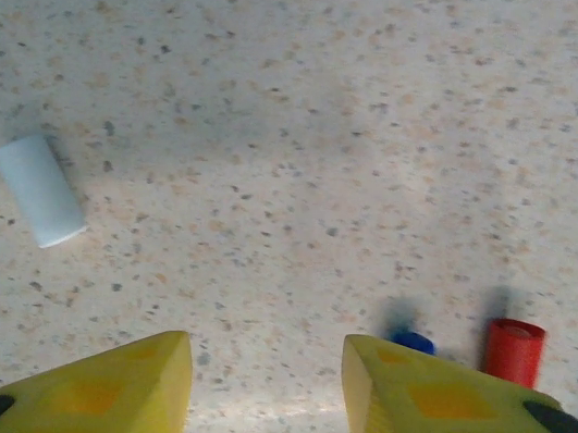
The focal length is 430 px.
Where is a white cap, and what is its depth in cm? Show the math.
Location: (39, 190)
Endpoints: (14, 140), (67, 239)
Span in the image = √((67 − 14)² + (239 − 140)²) = 112 px
Actual span ≈ 3.1 cm
Depth = focal length × actual span ÷ span in the image = 430 × 3.1 ÷ 112 = 11.9 cm
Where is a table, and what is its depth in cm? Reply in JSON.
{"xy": [347, 102], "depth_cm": 13.7}
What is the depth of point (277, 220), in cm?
14.1
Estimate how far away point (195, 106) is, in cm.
13.3
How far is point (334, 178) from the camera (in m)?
0.14
